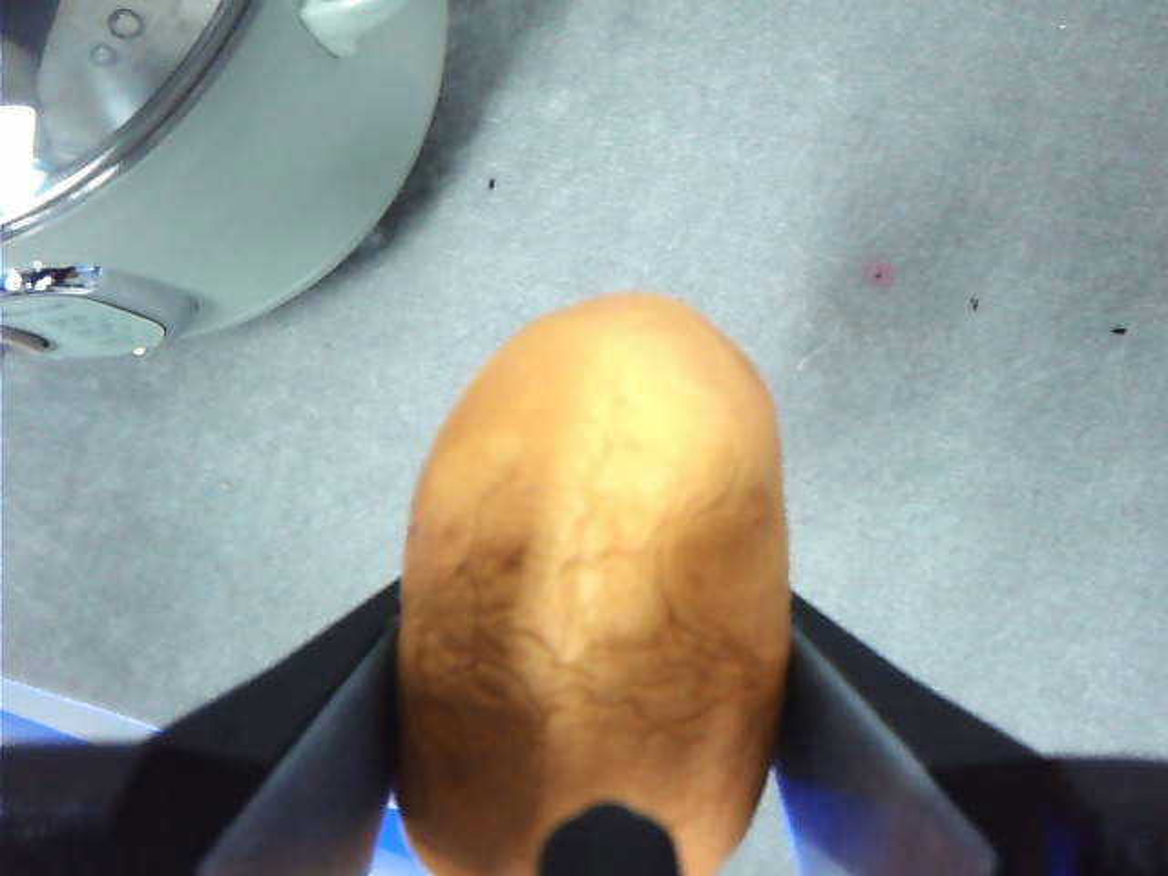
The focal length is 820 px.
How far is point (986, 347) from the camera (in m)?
0.321
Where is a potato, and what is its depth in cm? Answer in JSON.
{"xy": [594, 584], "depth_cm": 8.6}
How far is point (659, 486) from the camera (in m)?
0.089
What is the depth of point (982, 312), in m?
0.322
